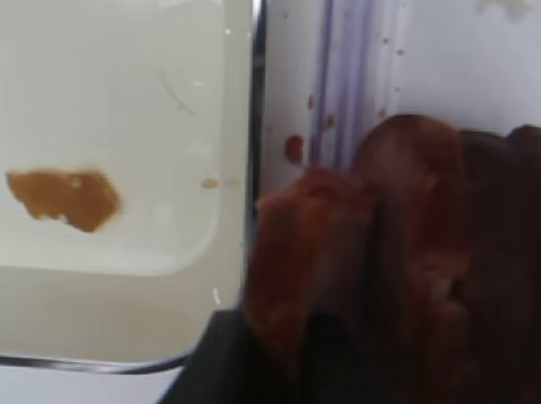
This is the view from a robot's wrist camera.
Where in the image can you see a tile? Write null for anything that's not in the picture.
null
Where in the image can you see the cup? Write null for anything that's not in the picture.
null
